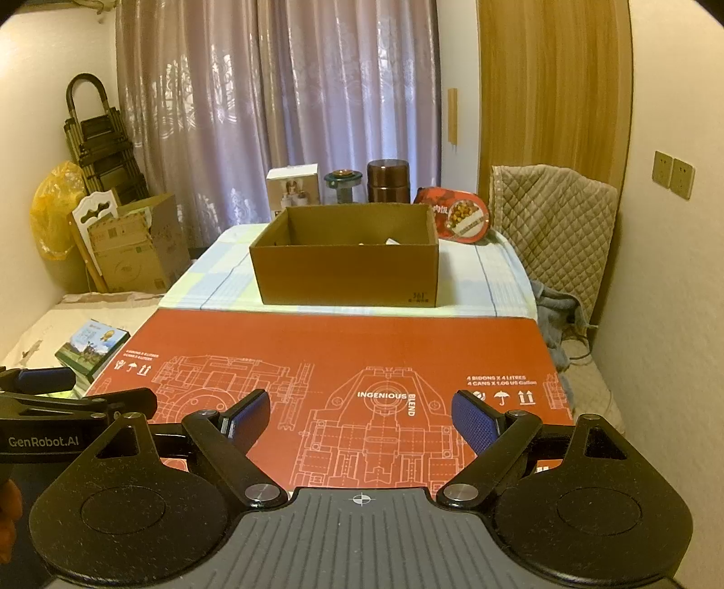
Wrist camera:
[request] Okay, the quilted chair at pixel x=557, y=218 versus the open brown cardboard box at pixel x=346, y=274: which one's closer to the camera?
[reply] the open brown cardboard box
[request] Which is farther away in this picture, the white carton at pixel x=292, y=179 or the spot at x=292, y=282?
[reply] the white carton at pixel x=292, y=179
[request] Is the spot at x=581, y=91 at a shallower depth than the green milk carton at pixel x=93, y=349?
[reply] yes
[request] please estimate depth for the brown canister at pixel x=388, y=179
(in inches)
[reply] about 30.6 inches
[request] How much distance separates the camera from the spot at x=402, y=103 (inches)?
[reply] about 55.3 inches
